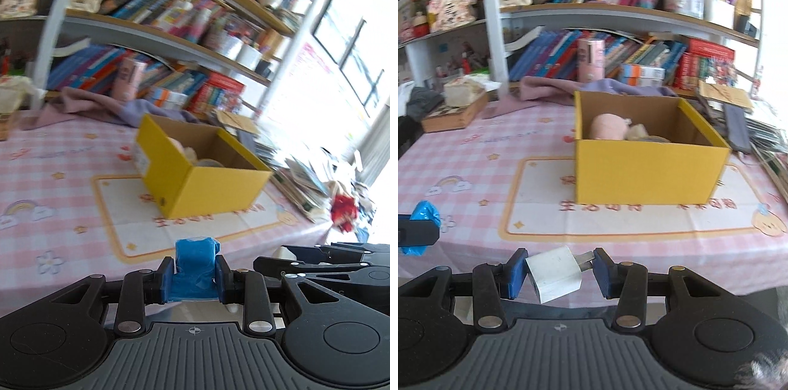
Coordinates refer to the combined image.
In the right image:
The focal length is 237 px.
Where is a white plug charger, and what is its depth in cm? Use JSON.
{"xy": [553, 273], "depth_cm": 12.4}
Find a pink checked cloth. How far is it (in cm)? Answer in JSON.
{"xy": [465, 157], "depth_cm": 50.7}
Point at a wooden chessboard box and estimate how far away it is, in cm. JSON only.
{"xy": [453, 116], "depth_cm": 59.8}
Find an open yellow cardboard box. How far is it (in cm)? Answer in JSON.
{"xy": [642, 173], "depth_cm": 33.1}
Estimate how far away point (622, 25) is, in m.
0.722
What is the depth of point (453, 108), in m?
0.632
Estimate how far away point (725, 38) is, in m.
0.679
